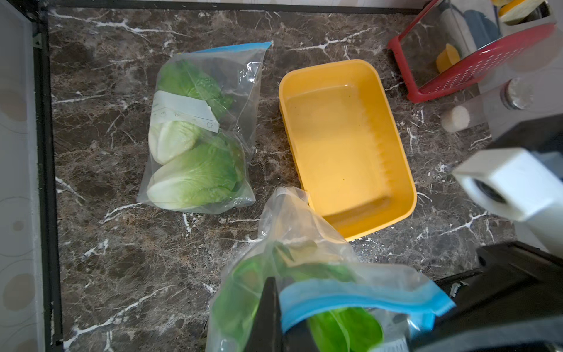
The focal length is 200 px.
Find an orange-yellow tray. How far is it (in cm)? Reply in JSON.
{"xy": [344, 146], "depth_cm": 49.3}
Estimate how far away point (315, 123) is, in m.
0.486
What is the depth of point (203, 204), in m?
0.350
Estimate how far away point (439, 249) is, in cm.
51.3
